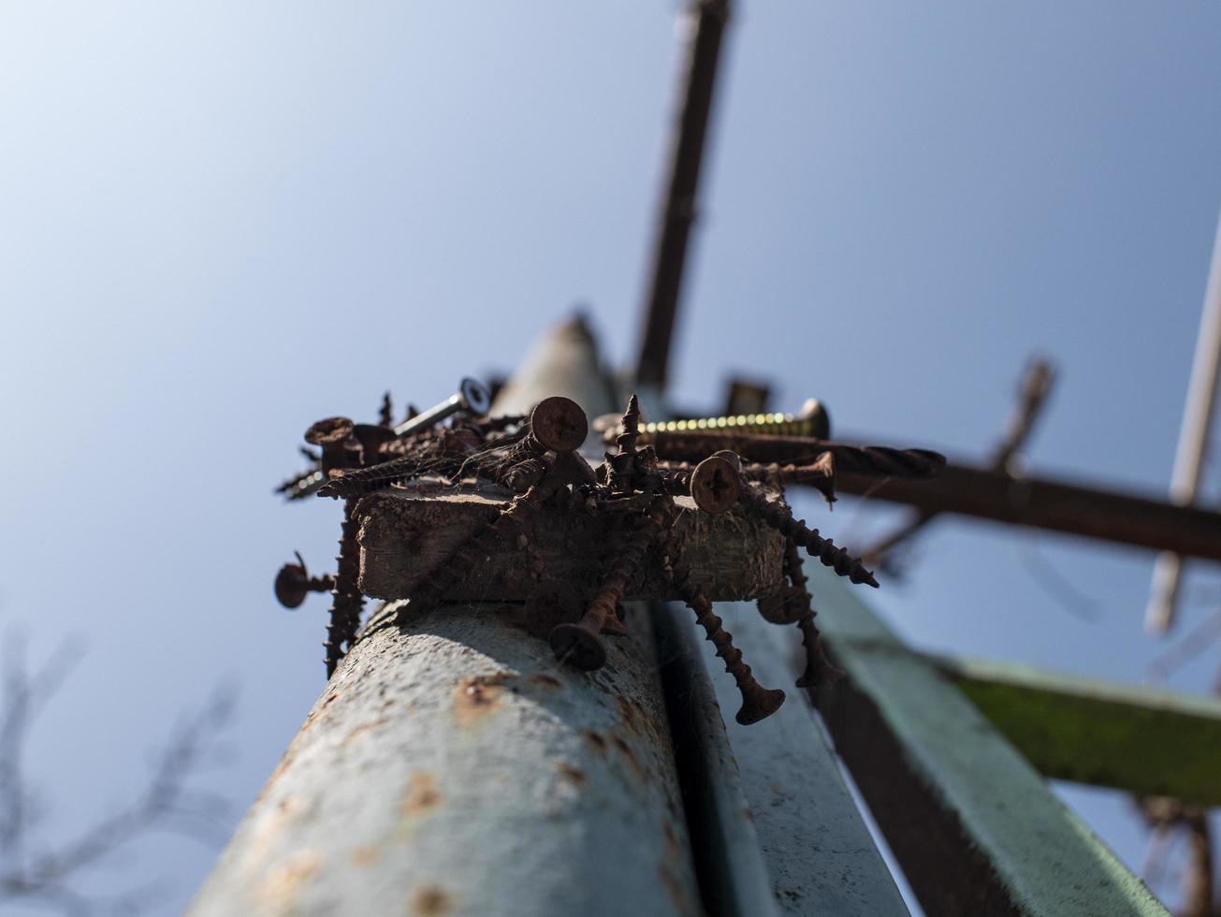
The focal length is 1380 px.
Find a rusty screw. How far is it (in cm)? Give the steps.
Location: (803, 532)
Endpoints: (715, 457), (876, 587)
Size in the image = √((876 - 715)² + (587 - 457)²) = 207 px
Physical size ≈ 3.6 cm
Distance from the camera = focal length × physical size / size in the image = 1380 × 3.6 / 207 = 24.0 cm
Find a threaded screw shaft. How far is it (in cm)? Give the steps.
Location: (724, 646)
Endpoints: (668, 555), (767, 716)
Size in the image = √((767 - 668)² + (716 - 555)²) = 189 px
Physical size ≈ 3.2 cm
Distance from the camera = focal length × physical size / size in the image = 1380 × 3.2 / 189 = 23.4 cm
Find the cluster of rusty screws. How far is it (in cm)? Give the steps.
Location: (597, 491)
Endpoints: (280, 491), (934, 472)
Size in the image = √((934 - 280)² + (491 - 472)²) = 654 px
Physical size ≈ 11.3 cm
Distance from the camera = focal length × physical size / size in the image = 1380 × 11.3 / 654 = 23.8 cm
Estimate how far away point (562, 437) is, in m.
0.225
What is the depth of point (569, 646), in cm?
21.2
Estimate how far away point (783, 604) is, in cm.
25.2
